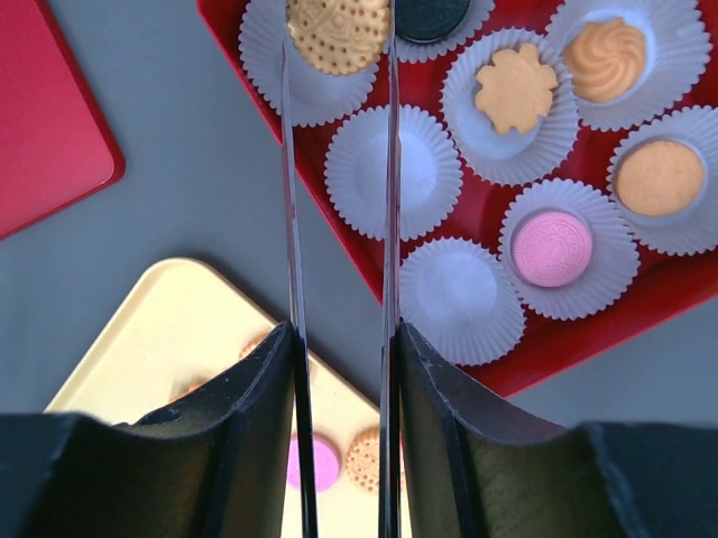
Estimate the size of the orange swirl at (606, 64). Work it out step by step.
Physical size ≈ 3.8 cm
Opposite edges: (600, 23), (612, 99)
Size in the image = √((612 - 600)² + (99 - 23)²) = 77 px
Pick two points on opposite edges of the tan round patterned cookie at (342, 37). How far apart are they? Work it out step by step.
Physical size ≈ 3.8 cm
Opposite edges: (292, 37), (386, 37)
Size in the image = 386 - 292 = 94 px
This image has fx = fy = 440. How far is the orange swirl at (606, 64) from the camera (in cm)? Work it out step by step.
Depth = focal length · physical size / size in the image = 440 · 3.8 / 77 = 21.7 cm
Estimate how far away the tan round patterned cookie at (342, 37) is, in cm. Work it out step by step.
Depth = focal length · physical size / size in the image = 440 · 3.8 / 94 = 17.8 cm
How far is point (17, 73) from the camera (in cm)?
27.9
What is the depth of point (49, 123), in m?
0.283
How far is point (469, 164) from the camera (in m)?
0.225
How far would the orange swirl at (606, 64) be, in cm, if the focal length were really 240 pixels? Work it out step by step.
Depth = focal length · physical size / size in the image = 240 · 3.8 / 77 = 11.8 cm
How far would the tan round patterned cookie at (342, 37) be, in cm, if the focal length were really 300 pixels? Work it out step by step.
Depth = focal length · physical size / size in the image = 300 · 3.8 / 94 = 12.1 cm
